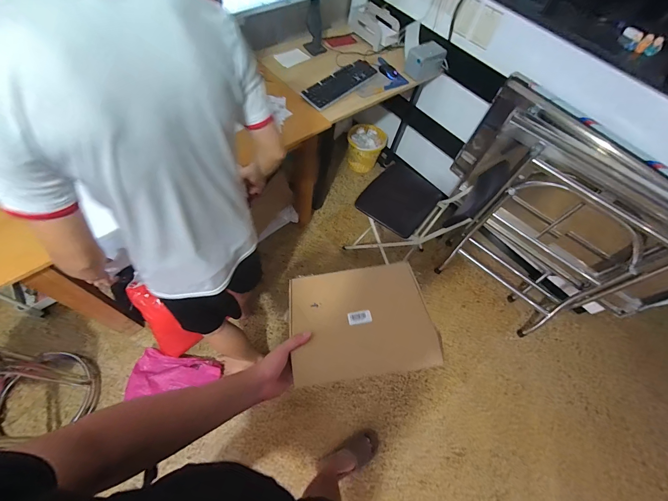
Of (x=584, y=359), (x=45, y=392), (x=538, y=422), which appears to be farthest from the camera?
(x=584, y=359)

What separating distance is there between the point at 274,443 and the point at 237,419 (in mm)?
193

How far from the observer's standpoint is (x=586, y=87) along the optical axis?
3.894 feet

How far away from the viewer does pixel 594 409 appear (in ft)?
5.09

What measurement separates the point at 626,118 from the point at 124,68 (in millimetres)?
1614

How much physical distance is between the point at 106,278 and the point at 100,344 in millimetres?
859

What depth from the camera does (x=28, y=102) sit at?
393 millimetres

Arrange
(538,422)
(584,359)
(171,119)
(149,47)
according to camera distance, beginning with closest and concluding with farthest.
(149,47)
(171,119)
(538,422)
(584,359)

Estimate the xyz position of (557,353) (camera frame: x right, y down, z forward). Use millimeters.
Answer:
(1217, 559, 1658)

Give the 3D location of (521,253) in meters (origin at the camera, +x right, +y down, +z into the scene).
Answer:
(1.052, 0.015, 1.709)

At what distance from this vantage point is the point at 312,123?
1224mm

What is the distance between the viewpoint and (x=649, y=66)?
109.1 centimetres

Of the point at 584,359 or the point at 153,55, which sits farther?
the point at 584,359

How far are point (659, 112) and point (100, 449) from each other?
1.83m

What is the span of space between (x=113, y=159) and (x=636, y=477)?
2.29m

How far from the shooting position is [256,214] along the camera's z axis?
58.10 inches

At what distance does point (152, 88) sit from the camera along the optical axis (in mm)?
458

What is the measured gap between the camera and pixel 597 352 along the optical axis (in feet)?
5.59

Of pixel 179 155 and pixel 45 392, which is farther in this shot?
pixel 45 392

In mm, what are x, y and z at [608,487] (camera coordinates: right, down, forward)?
(1241, 1070, 1378)

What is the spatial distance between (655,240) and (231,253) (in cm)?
151.2

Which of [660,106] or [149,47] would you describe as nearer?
[149,47]

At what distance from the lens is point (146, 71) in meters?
0.44
